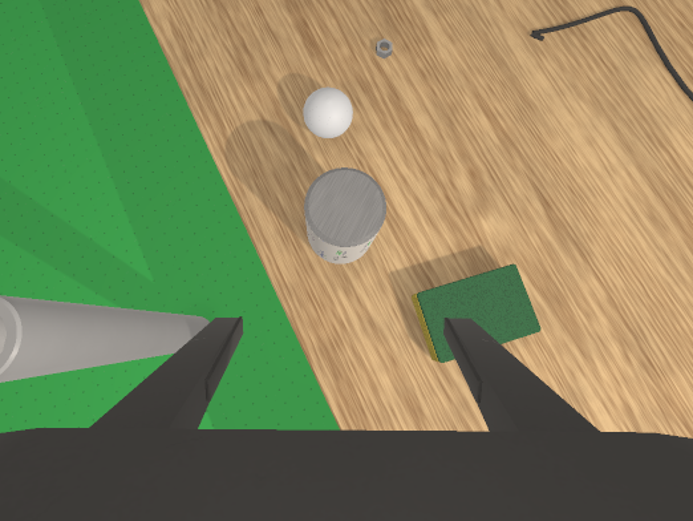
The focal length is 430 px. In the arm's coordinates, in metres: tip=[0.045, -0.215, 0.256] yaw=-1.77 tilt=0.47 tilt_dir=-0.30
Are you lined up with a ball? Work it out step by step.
Ball: pixel (328, 112)
Going straight down, the gripper lands at: (326, 327)
Gap right in the picture ≈ -0.002 m
Gap up in the picture ≈ 0.226 m
Picture right, in the arm's axes = (cos(yaw), sin(yaw)) = (cos(-1.77), sin(-1.77)) = (-0.198, -0.980)
Picture up, in the arm's axes = (-sin(yaw), cos(yaw)) = (0.980, -0.198)
Move = gap right × picture right + gap up × picture up = -0.002 × (-0.198, -0.980) + 0.226 × (0.980, -0.198) = (0.222, -0.043) m
New position = tip + move = (0.045, -0.215) + (0.222, -0.043) = (0.267, -0.258) m
Distance to move = √(0.222² + (-0.043)²) = 0.226 m
Lined up (within 0.02 m)? 0.226 ≥ 0.02, so no
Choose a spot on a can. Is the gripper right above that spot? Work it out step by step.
Can: pixel (343, 214)
Going straight down, the gripper lands at: (326, 327)
Gap right in the picture ≈ 0.011 m
Gap up in the picture ≈ 0.097 m
Picture right, in the arm's axes = (cos(yaw), sin(yaw)) = (cos(-1.77), sin(-1.77)) = (-0.198, -0.980)
Picture up, in the arm's axes = (-sin(yaw), cos(yaw)) = (0.980, -0.198)
Move = gap right × picture right + gap up × picture up = 0.011 × (-0.198, -0.980) + 0.097 × (0.980, -0.198) = (0.093, -0.030) m
New position = tip + move = (0.045, -0.215) + (0.093, -0.030) = (0.138, -0.245) m
Distance to move = √(0.093² + (-0.030)²) = 0.098 m
Lined up (within 0.02 m)? 0.098 ≥ 0.02, so no
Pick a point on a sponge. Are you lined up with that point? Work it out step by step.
Sponge: pixel (478, 302)
Going straight down, the gripper lands at: (326, 327)
Gap right in the picture ≈ 0.155 m
Gap up in the picture ≈ 0.026 m
Picture right, in the arm's axes = (cos(yaw), sin(yaw)) = (cos(-1.77), sin(-1.77)) = (-0.198, -0.980)
Picture up, in the arm's axes = (-sin(yaw), cos(yaw)) = (0.980, -0.198)
Move = gap right × picture right + gap up × picture up = 0.155 × (-0.198, -0.980) + 0.026 × (0.980, -0.198) = (-0.005, -0.157) m
New position = tip + move = (0.045, -0.215) + (-0.005, -0.157) = (0.040, -0.372) m
Distance to move = √((-0.005)² + (-0.157)²) = 0.157 m
Lined up (within 0.02 m)? 0.157 ≥ 0.02, so no
